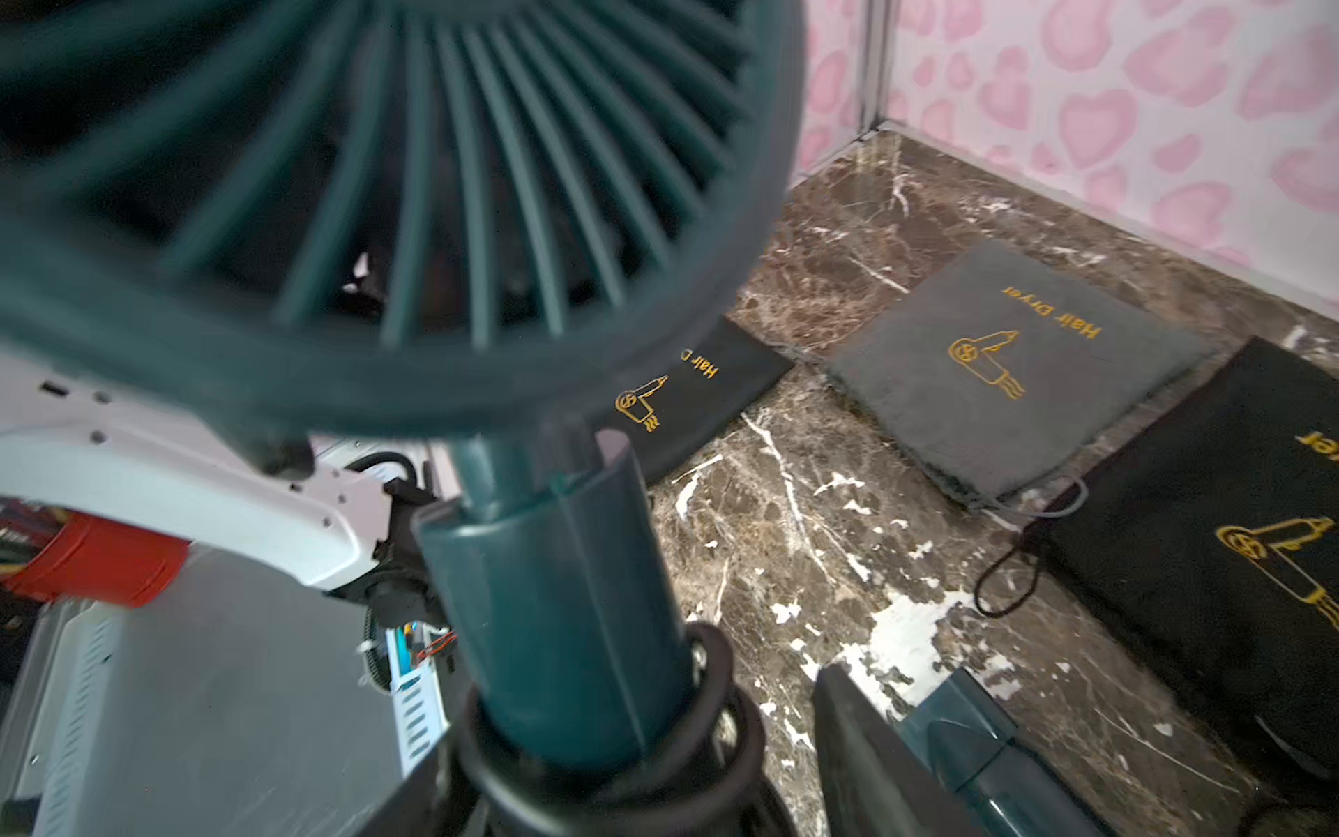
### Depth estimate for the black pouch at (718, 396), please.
About 49.3 cm from the camera.

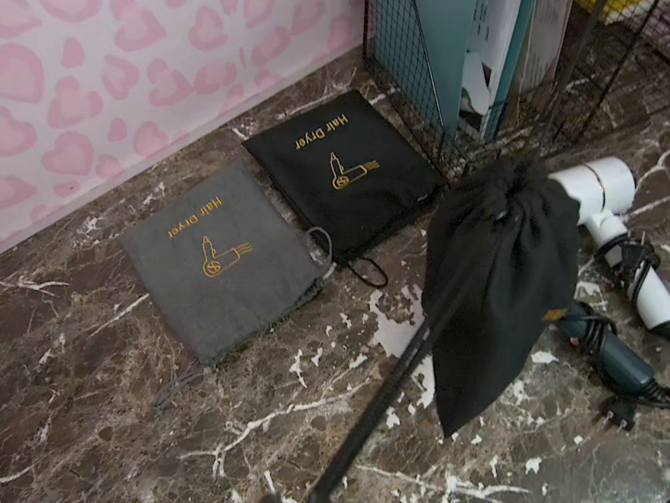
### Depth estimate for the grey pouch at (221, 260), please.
About 60.0 cm from the camera.

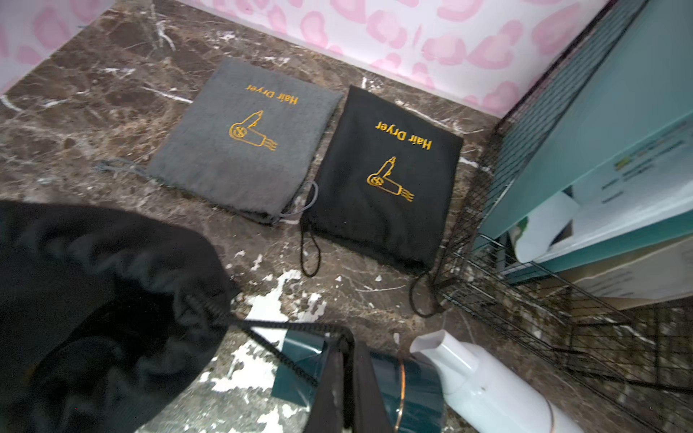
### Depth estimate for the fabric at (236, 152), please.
About 35.3 cm from the camera.

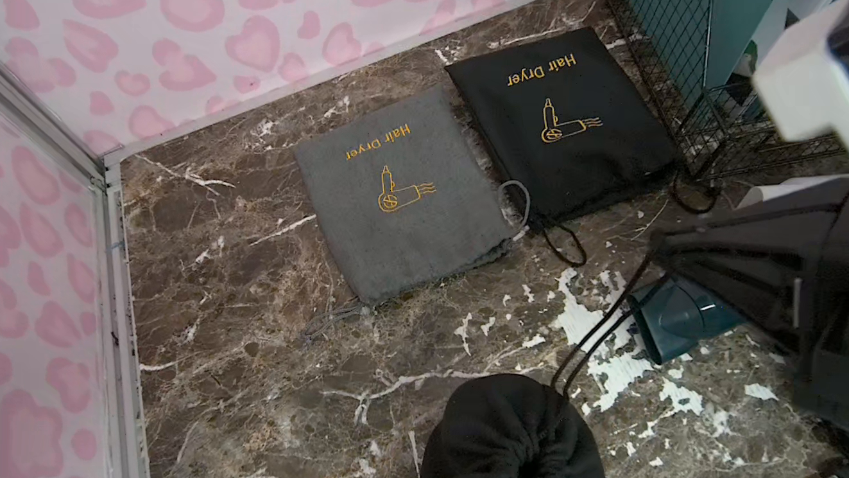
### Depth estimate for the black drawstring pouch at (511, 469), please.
About 23.1 cm from the camera.

